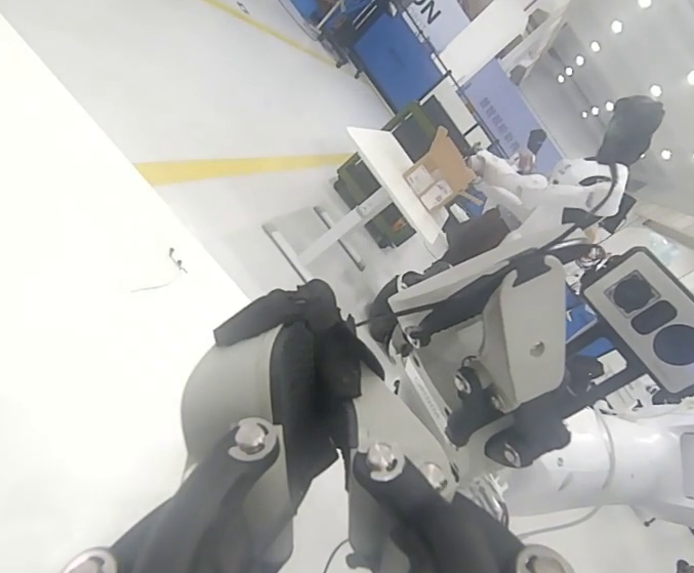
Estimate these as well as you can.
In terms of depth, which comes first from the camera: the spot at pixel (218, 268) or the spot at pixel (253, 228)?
the spot at pixel (218, 268)
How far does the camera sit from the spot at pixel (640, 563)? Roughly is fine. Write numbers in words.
three hundred sixty centimetres
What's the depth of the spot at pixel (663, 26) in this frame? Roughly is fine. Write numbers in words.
five hundred seventy-seven centimetres
